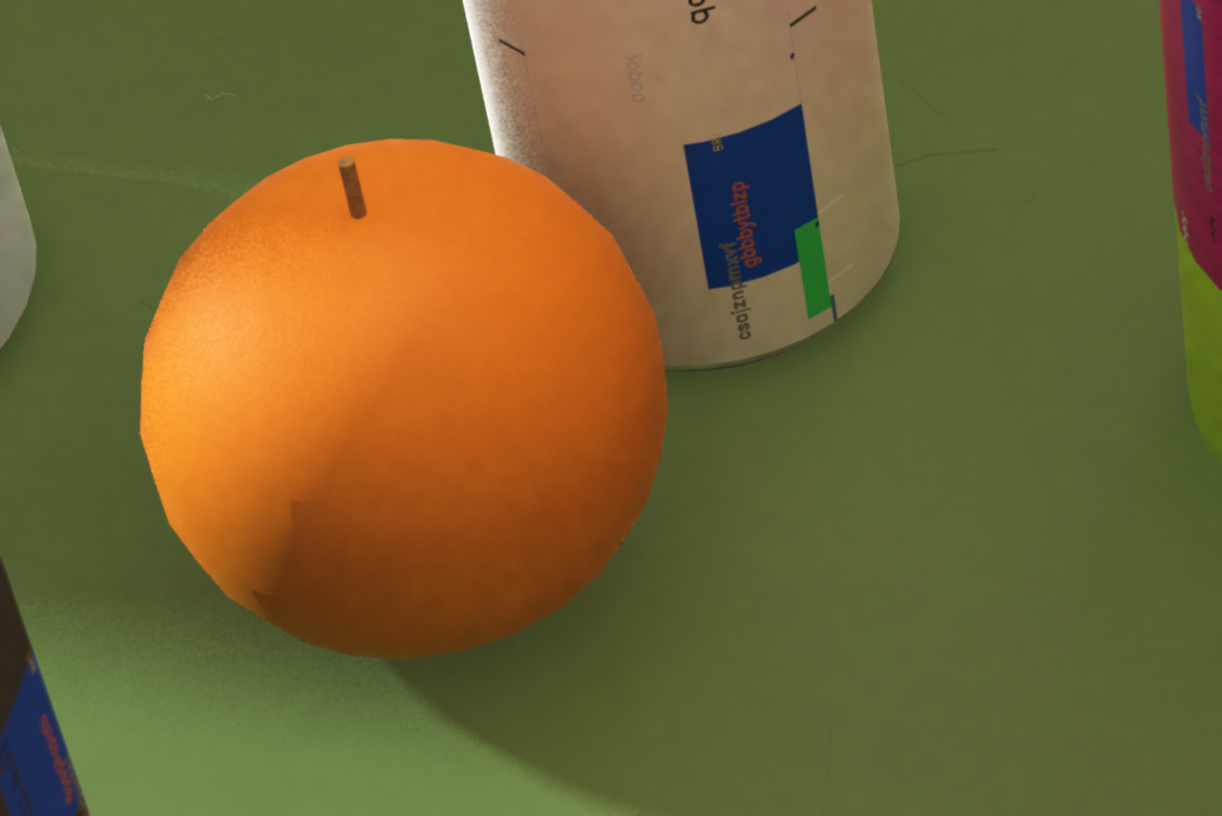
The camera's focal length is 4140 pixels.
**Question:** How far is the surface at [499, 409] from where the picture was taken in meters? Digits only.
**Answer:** 0.609

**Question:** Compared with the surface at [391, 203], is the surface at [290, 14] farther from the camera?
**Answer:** Yes.

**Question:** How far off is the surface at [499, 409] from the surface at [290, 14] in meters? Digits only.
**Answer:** 0.201

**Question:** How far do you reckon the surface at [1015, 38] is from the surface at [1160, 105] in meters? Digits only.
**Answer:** 0.034

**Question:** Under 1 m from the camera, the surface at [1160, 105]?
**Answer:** Yes.

